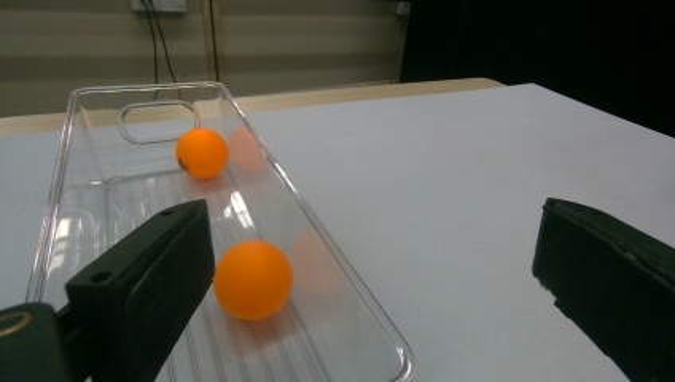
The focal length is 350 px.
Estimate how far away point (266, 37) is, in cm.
145.9
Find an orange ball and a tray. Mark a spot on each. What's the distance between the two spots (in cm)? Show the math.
Orange ball: at (253, 271), depth: about 17.1 cm
Tray: at (328, 339), depth: about 18.4 cm
Offset across the image: about 5.4 cm
Depth offset = 18.4 - 17.1 = 1.3 cm
Straight-line distance = sqrt(offset across the image^2 + depth offset^2) = sqrt(5.4^2 + 1.3^2) = 5.6 cm
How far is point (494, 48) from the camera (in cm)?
117.6
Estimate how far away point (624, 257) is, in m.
0.061
